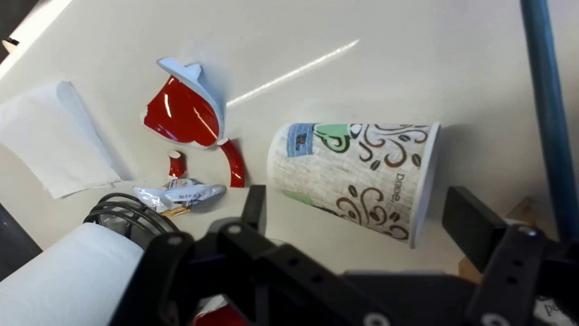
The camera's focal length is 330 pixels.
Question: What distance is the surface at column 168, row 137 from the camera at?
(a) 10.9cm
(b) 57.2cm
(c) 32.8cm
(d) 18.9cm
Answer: c

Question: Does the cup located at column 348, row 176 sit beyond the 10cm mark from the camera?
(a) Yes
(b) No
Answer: a

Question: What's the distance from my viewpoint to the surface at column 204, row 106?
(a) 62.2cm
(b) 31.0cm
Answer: b

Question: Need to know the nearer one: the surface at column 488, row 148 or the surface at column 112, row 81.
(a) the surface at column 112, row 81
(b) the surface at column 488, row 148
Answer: b

